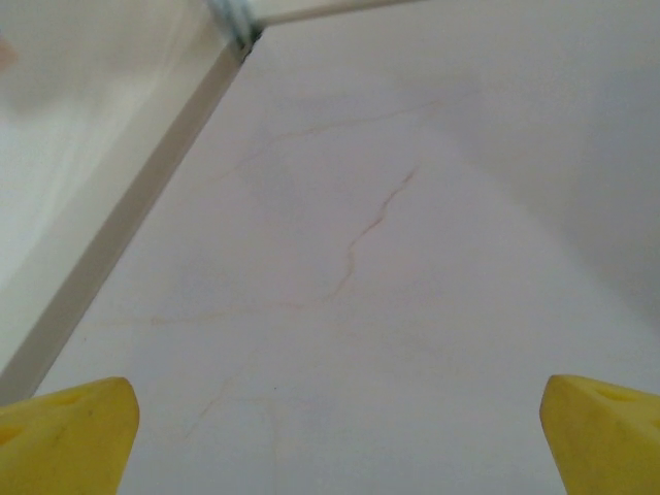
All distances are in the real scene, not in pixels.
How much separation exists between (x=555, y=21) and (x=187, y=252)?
0.33 metres

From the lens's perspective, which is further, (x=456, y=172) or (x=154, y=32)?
(x=154, y=32)

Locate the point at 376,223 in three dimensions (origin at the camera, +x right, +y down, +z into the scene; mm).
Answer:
(29, -15, 254)

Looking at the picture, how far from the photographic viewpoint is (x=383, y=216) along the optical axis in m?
0.26

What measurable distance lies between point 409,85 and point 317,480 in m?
0.28

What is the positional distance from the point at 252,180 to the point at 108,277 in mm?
131

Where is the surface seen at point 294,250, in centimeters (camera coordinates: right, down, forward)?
(-2.3, 0.2, 26.3)

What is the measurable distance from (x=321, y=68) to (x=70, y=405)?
0.36 metres

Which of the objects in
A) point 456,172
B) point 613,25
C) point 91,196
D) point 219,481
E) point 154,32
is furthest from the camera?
point 154,32

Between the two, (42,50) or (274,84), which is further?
(274,84)

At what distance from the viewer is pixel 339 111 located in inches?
13.07

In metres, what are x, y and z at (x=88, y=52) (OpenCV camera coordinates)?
(-0.208, -0.167, 0.345)

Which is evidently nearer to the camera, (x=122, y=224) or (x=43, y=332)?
(x=43, y=332)

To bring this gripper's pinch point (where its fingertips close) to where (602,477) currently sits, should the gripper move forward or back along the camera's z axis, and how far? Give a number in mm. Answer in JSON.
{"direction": "back", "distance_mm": 20}

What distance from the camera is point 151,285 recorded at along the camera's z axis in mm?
286

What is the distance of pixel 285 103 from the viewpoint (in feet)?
1.20

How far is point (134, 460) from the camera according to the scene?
8.44 inches

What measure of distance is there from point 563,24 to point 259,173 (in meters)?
0.26

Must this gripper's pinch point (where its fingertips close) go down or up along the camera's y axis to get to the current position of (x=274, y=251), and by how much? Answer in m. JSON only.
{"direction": "up", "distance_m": 0.032}

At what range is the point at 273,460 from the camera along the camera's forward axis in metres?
0.19

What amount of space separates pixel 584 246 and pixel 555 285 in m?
0.03

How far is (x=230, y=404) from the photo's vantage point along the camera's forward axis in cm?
21.6

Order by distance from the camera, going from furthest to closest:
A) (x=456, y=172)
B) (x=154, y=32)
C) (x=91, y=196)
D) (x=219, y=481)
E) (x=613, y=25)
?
(x=154, y=32) > (x=91, y=196) > (x=613, y=25) > (x=456, y=172) > (x=219, y=481)

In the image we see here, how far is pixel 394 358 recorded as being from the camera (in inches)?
7.96

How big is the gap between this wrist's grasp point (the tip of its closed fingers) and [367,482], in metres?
0.11

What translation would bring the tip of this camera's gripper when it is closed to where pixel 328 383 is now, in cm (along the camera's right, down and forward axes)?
(-0.3, 3.4, 11.2)

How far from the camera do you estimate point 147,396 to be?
235 millimetres
